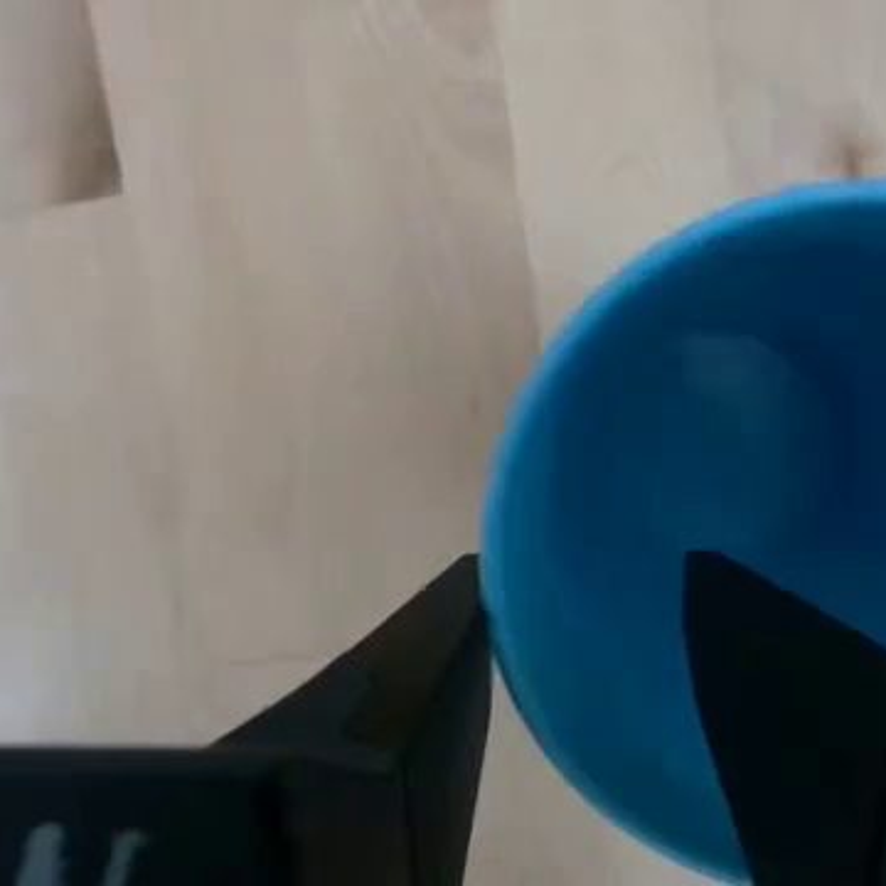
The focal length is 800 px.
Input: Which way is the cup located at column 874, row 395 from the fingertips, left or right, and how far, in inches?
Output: The sideways correction needed to align the end effector with the cup located at column 874, row 395 is 2.3 in to the right.
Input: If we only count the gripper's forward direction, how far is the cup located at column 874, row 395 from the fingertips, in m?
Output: The axial distance from the jaws to the cup located at column 874, row 395 is 0.050 m.
